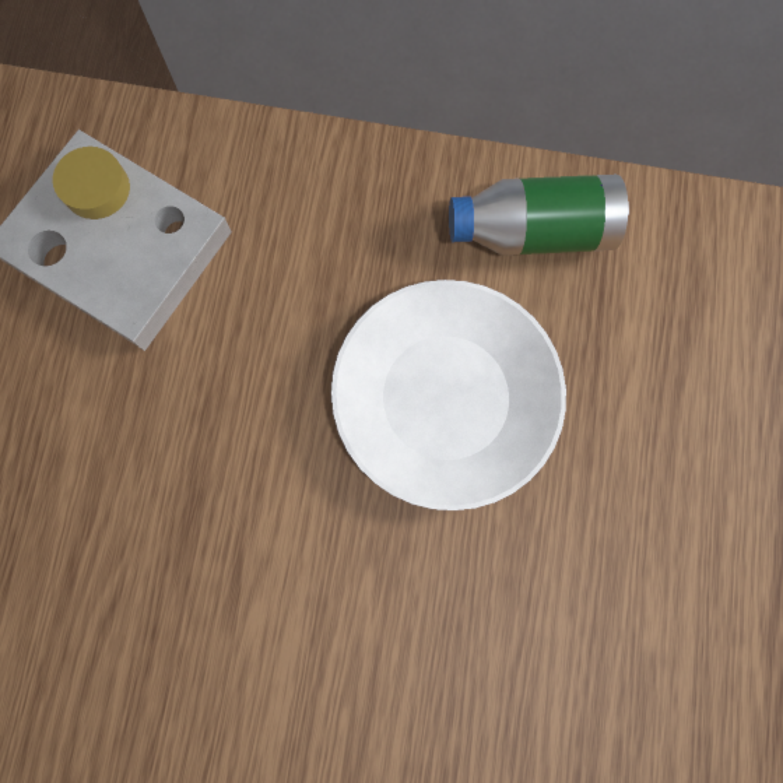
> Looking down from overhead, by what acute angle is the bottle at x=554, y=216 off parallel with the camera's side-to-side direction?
3 degrees
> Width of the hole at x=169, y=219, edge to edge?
2.0 centimeters
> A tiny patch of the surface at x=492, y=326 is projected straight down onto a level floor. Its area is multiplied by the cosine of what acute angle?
34 degrees
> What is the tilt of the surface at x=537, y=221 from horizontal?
34 degrees
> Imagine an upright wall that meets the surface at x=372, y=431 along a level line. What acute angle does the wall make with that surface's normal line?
33 degrees
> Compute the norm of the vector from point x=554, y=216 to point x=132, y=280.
28.2 centimeters
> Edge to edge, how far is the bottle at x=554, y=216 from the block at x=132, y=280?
15.5 centimeters
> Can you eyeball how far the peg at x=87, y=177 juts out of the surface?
1.5 centimeters
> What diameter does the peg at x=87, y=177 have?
4.6 centimeters
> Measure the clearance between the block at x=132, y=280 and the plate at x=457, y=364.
11.6 centimeters
